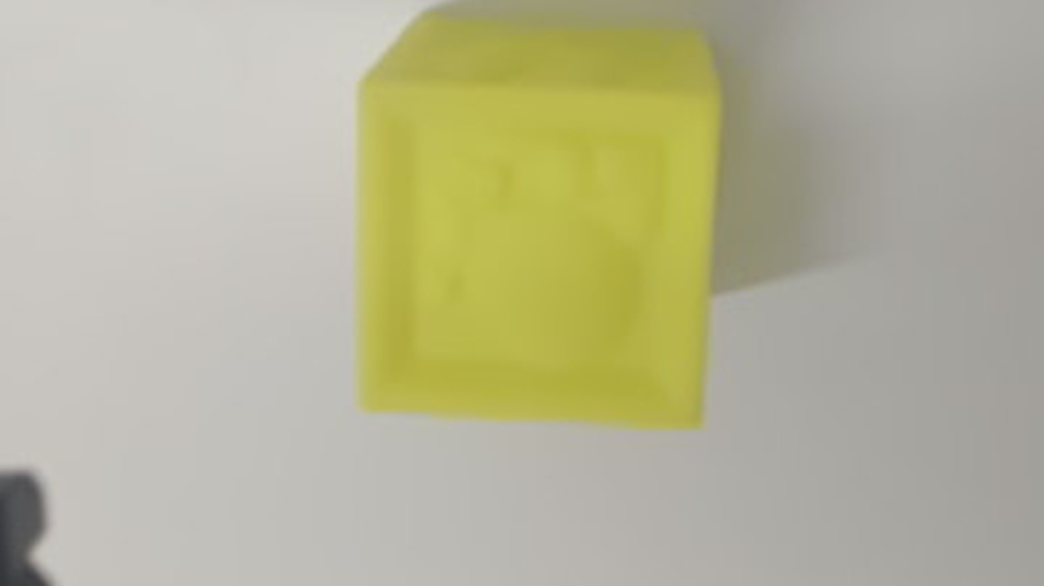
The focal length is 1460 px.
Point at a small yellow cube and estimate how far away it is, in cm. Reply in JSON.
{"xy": [540, 158], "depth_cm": 22.4}
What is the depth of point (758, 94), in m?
0.269
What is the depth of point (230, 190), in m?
0.275
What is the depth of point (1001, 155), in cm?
27.2
